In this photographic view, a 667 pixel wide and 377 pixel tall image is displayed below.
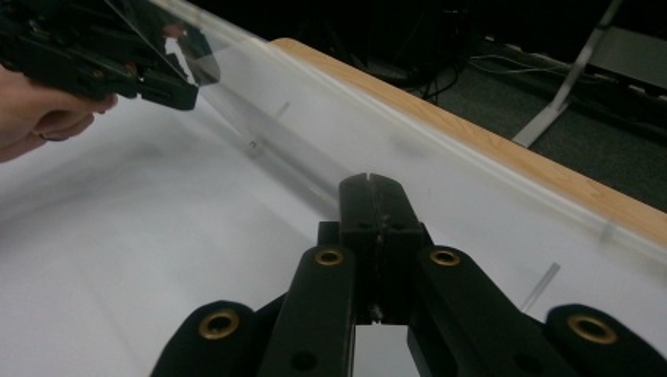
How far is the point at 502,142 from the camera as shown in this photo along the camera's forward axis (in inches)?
17.86

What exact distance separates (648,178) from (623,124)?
34.6cm

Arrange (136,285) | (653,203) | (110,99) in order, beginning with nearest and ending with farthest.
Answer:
(110,99) → (136,285) → (653,203)

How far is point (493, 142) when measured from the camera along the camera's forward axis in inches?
17.85

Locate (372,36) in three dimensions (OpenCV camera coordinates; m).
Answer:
(0.179, -0.695, 1.564)

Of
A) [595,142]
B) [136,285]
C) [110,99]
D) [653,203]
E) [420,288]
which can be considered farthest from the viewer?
[595,142]

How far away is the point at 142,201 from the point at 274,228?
0.463 ft

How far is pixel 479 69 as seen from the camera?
1.823 m

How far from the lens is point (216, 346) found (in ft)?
0.171

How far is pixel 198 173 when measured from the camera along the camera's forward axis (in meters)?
0.375

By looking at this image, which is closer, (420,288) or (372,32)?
(420,288)

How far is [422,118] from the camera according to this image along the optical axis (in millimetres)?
486

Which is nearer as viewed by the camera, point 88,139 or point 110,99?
point 110,99

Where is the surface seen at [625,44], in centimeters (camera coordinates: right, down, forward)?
(109.6, -53.9, 127.4)

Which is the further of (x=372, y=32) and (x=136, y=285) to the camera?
(x=372, y=32)

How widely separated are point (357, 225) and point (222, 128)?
387 mm

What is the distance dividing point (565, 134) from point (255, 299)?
162.1 cm

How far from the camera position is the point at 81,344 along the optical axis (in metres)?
0.250

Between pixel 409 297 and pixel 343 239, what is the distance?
0.068ft

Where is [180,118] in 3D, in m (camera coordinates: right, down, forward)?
(-0.198, -0.090, 0.443)

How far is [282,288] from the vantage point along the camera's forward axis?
11.22 inches

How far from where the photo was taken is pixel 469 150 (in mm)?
413

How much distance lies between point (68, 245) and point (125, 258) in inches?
2.29
